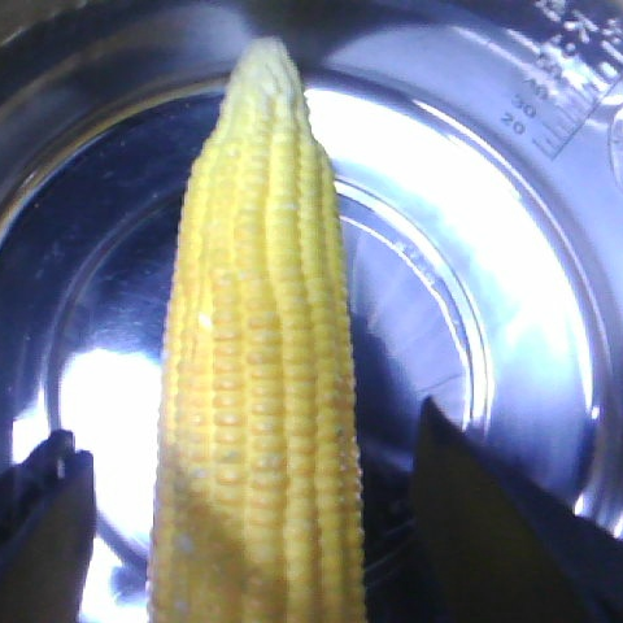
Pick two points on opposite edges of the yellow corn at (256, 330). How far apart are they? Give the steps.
Physical size ≈ 4.6 cm
Edges: (166, 330), (349, 330)
Apparent size = 349 - 166 = 183 px
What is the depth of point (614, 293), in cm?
16.7
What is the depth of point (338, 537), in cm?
13.5
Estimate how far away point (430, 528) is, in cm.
11.6
